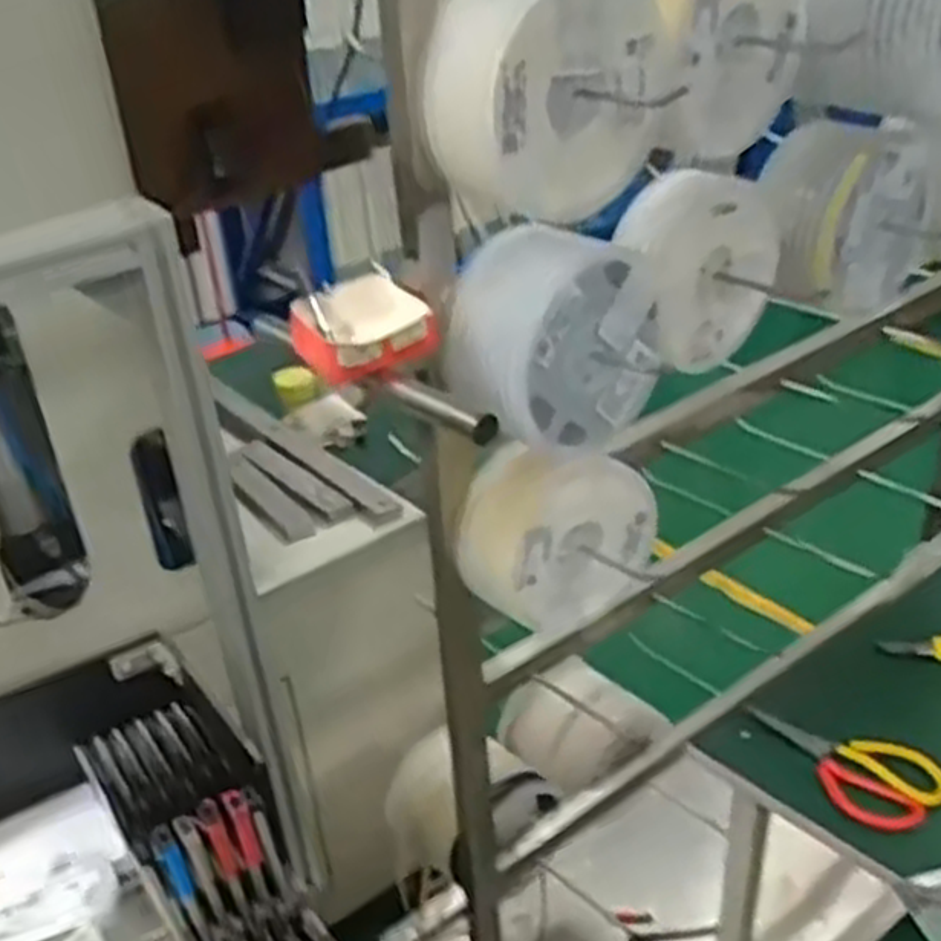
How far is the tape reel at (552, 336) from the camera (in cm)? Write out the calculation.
Edges: (548, 226), (550, 447)
True size: about 18.7 cm
Size in pixels = sqrt((550 - 548)^2 + (447 - 226)^2) = 221 px
Focal length: about 1120 px
Distance from the camera = focal length * true size / size in pixels = 1120 * 18.7 / 221 = 94.8 cm
